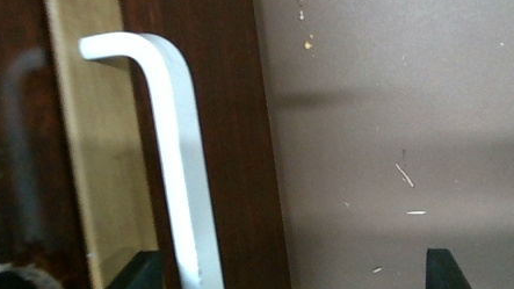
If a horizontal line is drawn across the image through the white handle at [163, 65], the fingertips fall below it.
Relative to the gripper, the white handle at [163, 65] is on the left.
